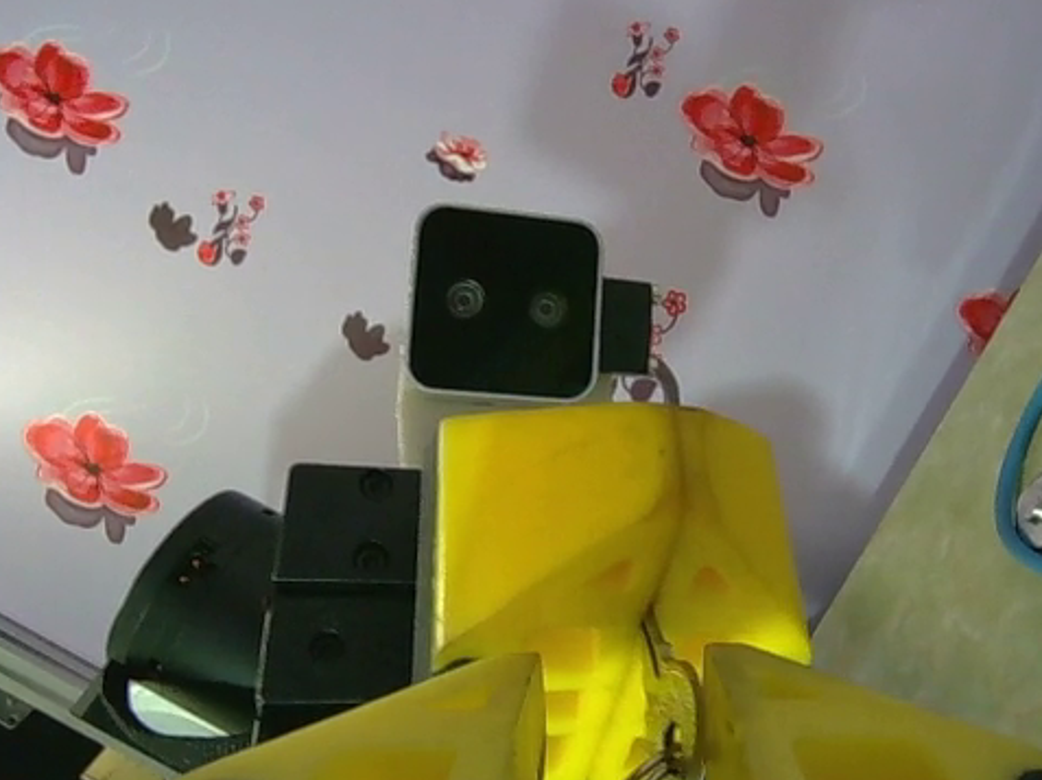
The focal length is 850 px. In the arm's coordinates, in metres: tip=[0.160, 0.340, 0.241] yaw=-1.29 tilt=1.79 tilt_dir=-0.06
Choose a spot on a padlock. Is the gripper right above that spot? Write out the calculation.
Padlock: pixel (673, 704)
Where the gripper would land: (622, 688)
Gap right in the picture ≈ 0.000 m
Gap up in the picture ≈ 0.003 m
Picture right, in the arm's axes = (cos(yaw), sin(yaw)) = (cos(-1.29), sin(-1.29)) = (0.277, -0.961)
Picture up, in the arm's axes = (-sin(yaw), cos(yaw)) = (0.961, 0.277)
Move = gap right × picture right + gap up × picture up = 0.000 × (0.277, -0.961) + 0.003 × (0.961, 0.277) = (0.003, 0.001) m
Goal = tip + move = (0.160, 0.340) + (0.003, 0.001) = (0.163, 0.341) m
Distance to move = √(0.003² + 0.001²) = 0.003 m
Lined up (within 0.02 m)? 0.003 < 0.02, so yes
